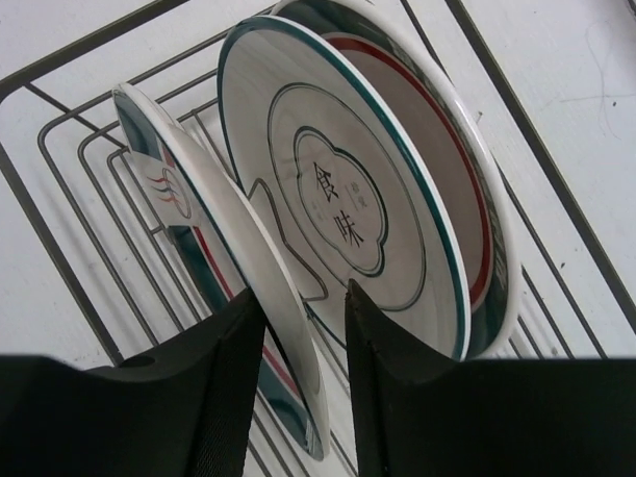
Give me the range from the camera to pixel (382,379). That's 6.3 cm.
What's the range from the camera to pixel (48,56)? It's roughly 31.1 cm from the lens.
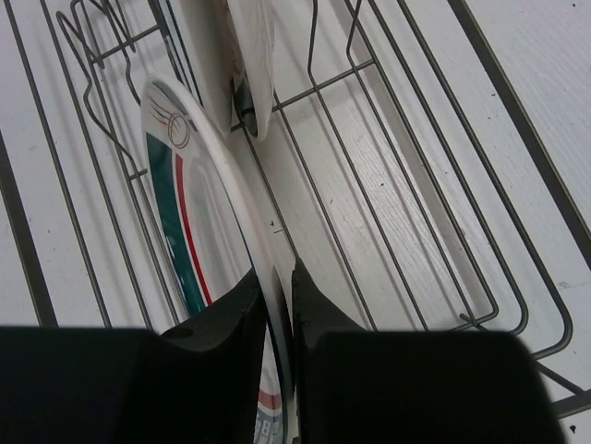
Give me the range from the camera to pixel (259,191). That's 28.8 cm.
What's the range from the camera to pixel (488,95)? It's roughly 26.5 cm from the lens.
